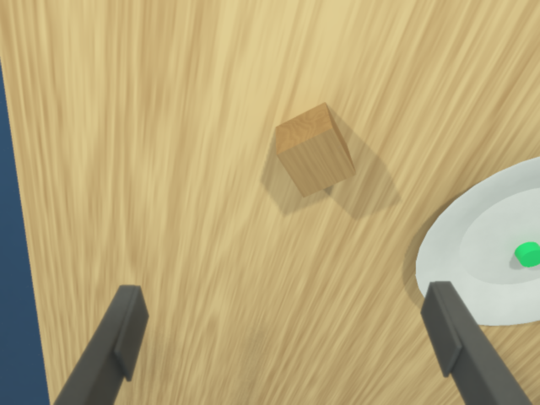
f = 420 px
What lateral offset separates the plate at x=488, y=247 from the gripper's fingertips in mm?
206 mm to the right.
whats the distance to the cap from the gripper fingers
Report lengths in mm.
345 mm.
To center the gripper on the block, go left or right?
Right.
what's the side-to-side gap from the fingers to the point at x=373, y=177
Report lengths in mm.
84 mm to the right.
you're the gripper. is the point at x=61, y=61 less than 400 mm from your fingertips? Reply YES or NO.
YES.
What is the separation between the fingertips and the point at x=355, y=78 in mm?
214 mm.
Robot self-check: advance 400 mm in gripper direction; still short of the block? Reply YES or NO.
NO.
